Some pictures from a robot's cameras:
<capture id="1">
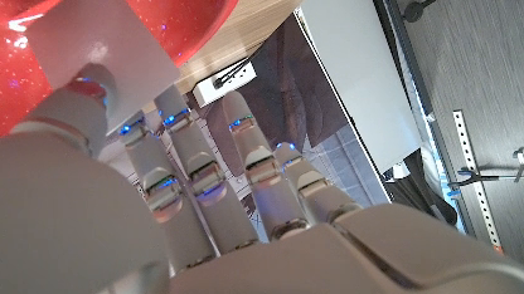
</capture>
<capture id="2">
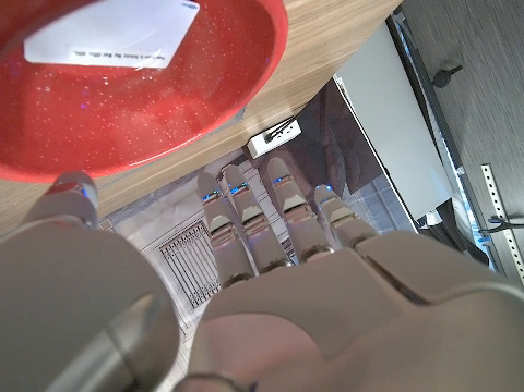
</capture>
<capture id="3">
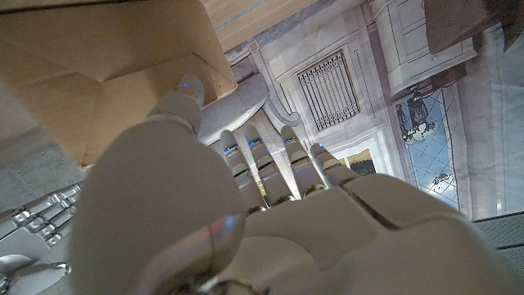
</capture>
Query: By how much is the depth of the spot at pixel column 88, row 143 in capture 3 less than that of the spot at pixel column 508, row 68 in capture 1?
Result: 1.36 m
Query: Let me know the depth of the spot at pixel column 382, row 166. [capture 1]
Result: About 1.87 m
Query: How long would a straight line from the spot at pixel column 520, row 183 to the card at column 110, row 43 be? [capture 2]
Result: About 1.97 m
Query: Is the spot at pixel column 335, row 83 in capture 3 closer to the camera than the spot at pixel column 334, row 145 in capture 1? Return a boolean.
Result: True
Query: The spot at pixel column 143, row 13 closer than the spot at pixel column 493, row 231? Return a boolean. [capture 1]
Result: True
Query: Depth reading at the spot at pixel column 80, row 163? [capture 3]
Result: About 0.12 m
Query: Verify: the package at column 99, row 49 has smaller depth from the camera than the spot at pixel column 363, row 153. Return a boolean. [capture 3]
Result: True
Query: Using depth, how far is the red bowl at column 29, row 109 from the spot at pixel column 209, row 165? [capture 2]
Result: About 0.58 m
